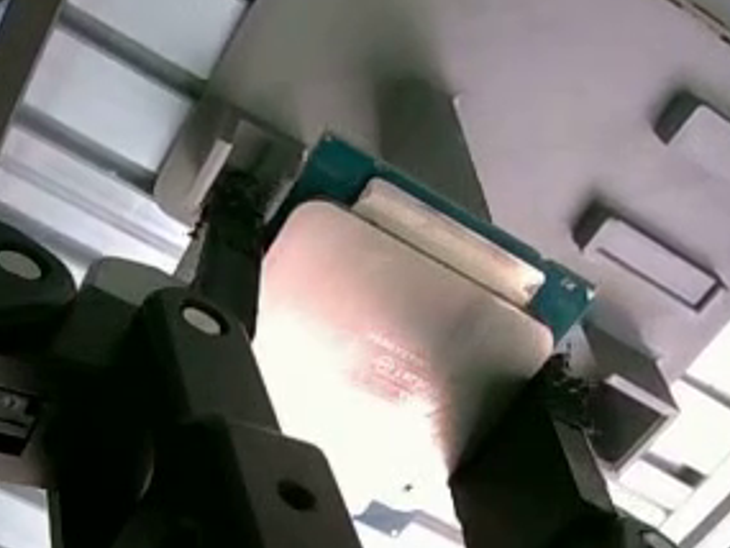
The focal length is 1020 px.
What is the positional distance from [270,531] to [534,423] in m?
0.073

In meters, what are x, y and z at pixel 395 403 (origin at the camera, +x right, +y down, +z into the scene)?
(0.004, 0.019, 0.151)

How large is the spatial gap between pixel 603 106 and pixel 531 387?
0.797ft

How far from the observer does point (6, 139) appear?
374mm

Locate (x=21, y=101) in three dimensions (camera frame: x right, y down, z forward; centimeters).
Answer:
(-12.4, -6.2, 36.9)

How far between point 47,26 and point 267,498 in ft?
0.966

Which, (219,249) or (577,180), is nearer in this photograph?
(219,249)

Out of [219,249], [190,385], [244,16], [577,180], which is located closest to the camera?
[190,385]

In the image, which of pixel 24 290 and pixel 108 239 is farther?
pixel 108 239

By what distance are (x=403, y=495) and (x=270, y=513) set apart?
0.255 ft

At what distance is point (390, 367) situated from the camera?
14.9 centimetres

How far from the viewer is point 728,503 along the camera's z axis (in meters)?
0.457

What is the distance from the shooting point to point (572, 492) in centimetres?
12.8

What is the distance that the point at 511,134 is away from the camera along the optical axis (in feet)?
1.228

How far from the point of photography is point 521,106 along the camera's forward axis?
0.371 m

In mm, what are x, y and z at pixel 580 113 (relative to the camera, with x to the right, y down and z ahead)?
(75, -55, 372)

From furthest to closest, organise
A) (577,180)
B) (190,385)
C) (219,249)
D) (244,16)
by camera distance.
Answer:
(577,180), (244,16), (219,249), (190,385)

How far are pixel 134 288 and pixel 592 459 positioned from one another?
65 mm

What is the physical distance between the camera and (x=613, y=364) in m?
0.383

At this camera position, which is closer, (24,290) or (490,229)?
(24,290)

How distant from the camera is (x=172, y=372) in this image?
9.6 centimetres

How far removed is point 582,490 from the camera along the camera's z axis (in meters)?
0.127
